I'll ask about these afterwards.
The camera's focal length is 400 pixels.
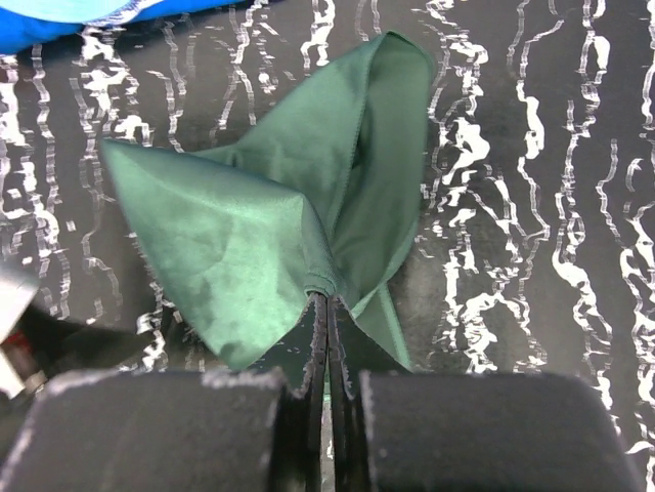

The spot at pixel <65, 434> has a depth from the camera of 0.03 m.
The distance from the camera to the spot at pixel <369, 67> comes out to 0.32 m.
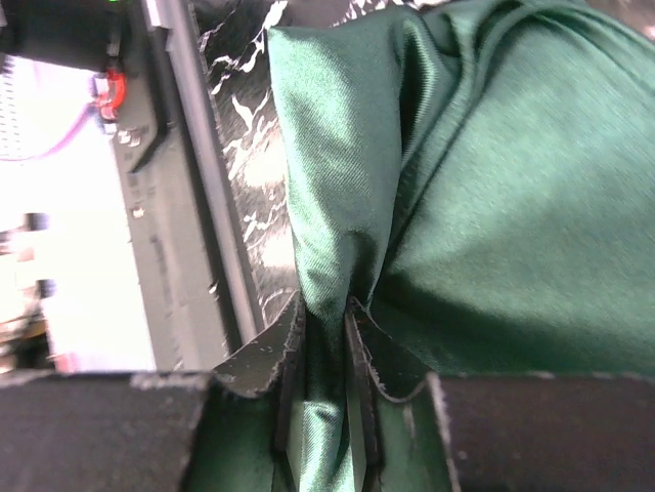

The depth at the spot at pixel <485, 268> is 0.12 m.
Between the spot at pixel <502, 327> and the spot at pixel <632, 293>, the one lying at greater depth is the spot at pixel <502, 327>.
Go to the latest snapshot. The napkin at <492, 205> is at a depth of 0.11 m.
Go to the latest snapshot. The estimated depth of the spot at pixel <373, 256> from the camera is 0.13 m.
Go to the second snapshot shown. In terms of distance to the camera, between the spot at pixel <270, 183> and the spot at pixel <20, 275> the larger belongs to the spot at pixel <20, 275>.
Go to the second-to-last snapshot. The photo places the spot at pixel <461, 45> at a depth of 0.35 m.
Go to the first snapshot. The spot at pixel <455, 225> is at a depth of 0.35 m.
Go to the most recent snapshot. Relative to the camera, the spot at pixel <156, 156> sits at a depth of 0.27 m.
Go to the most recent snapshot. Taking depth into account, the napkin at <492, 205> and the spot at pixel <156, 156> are 0.24 m apart.
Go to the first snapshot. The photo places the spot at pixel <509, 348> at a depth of 0.35 m.
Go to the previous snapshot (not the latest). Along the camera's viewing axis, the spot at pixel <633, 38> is 0.33 m out.
